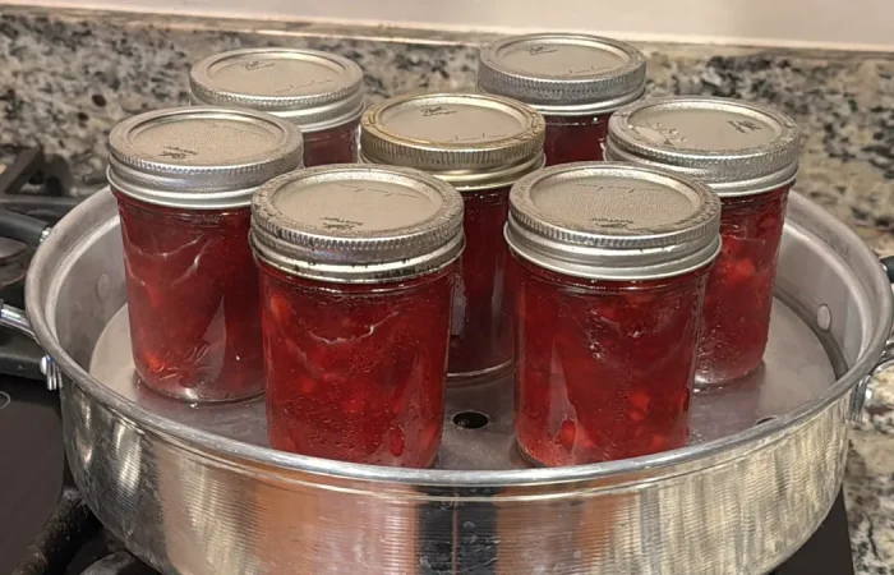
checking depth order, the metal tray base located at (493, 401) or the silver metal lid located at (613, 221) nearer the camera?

the silver metal lid

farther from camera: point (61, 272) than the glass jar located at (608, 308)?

yes

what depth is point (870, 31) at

77.9cm

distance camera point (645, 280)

55.5cm

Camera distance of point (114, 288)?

73.7cm

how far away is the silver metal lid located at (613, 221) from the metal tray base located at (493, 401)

12.3cm

